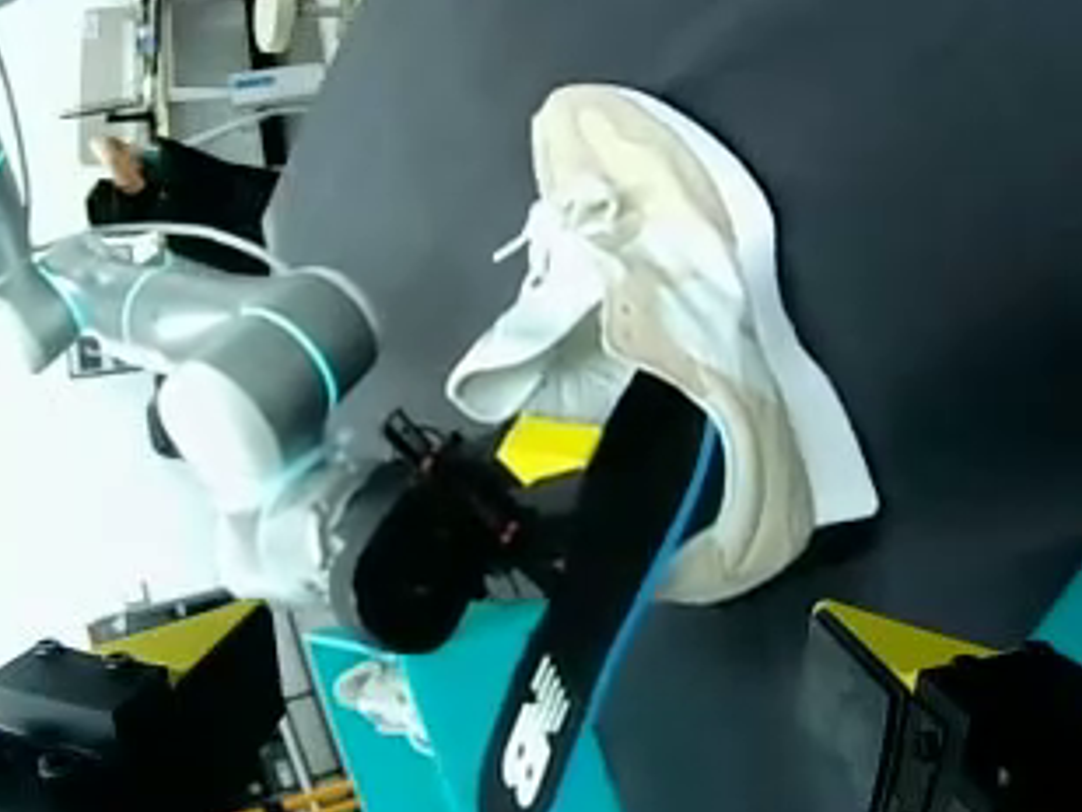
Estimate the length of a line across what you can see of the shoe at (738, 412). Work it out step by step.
Physical span ≈ 21.1 cm
Endpoints: (531, 220), (854, 520)
Apparent span = √((854 − 531)² + (520 − 220)²) = 441 px
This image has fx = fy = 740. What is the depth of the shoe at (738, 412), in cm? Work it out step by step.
Depth = focal length × physical span / apparent span = 740 × 21.1 / 441 = 35.4 cm
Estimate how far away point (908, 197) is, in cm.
29.2
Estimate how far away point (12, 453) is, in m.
2.57
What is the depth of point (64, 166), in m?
3.04
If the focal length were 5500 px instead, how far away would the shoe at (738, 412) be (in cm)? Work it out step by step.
Depth = focal length × physical span / apparent span = 5500 × 21.1 / 441 = 263.2 cm
